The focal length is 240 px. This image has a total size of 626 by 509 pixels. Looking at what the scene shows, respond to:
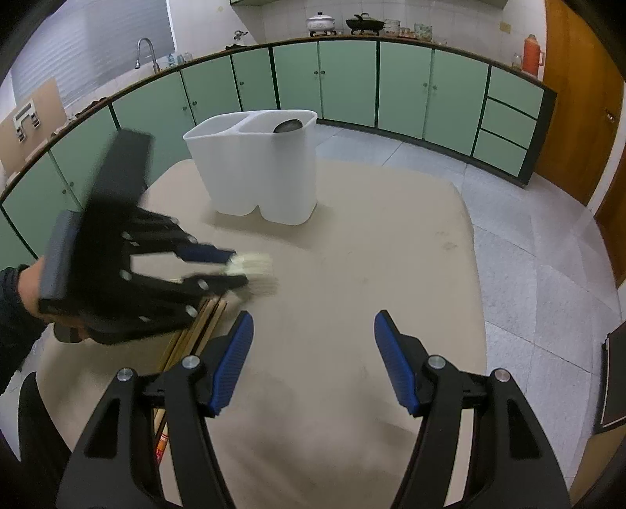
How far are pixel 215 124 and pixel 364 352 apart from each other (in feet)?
1.02

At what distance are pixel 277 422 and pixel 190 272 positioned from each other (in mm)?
187

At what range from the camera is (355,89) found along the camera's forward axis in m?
1.40

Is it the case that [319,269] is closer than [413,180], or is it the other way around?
[319,269]

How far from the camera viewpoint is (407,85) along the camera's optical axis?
117.9 cm

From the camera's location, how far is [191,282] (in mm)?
162

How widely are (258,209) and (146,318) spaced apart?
0.22 m

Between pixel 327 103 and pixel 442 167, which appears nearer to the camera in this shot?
pixel 442 167

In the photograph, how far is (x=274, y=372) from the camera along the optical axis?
180 mm

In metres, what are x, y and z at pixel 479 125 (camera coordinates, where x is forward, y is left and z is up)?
(1.082, -1.042, 0.827)

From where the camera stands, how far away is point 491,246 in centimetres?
86.6

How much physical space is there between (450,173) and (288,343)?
4.809 ft

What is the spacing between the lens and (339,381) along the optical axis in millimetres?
172

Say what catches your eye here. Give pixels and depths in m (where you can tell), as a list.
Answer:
- wooden door (579, 98)
- forks (254, 270): 0.229 m
- chopsticks (188, 344): 0.191 m
- dark spoon (288, 125): 0.191 m

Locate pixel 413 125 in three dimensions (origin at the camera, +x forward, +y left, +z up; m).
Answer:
(1.377, -0.680, 0.904)

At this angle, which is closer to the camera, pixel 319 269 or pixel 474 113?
pixel 319 269

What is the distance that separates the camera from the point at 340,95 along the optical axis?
150.1 cm

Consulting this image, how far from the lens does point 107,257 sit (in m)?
0.08
